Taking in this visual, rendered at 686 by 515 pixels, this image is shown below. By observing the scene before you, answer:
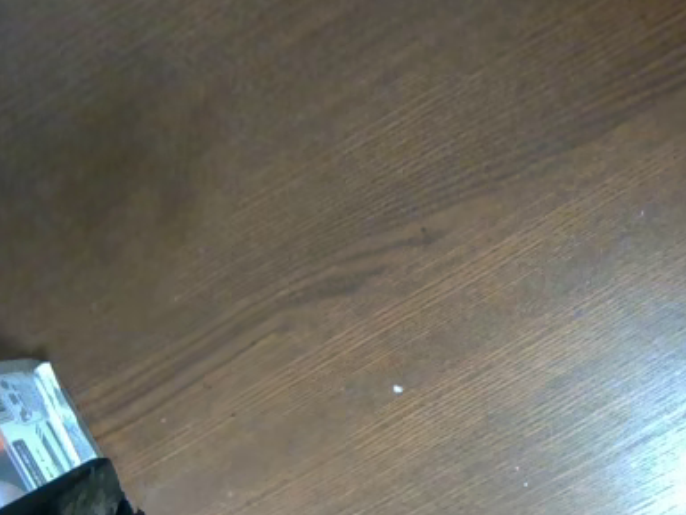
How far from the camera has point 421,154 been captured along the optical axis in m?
0.32

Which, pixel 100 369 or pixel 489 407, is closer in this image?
pixel 489 407

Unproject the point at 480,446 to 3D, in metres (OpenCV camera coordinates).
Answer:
(0.075, 0.103, 0.306)

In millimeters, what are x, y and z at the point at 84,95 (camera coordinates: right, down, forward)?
(-145, -91, 344)

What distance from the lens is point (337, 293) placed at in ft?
1.05

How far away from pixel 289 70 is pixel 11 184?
0.562 feet

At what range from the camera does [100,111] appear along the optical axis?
0.34 m

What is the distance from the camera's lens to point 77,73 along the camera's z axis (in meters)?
0.35

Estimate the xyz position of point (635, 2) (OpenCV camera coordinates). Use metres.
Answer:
(0.160, -0.140, 0.306)

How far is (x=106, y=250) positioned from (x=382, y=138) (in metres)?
0.17

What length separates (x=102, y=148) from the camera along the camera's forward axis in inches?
13.44

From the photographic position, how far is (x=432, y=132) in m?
0.32

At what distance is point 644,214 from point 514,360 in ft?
0.35

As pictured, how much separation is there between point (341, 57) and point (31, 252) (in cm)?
20.6

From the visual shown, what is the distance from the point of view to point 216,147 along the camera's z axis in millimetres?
333

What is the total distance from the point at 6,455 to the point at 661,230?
33.9 cm

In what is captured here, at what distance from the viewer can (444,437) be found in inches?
12.15

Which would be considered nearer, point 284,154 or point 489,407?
point 489,407

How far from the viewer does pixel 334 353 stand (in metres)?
0.32

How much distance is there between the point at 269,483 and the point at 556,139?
9.69 inches
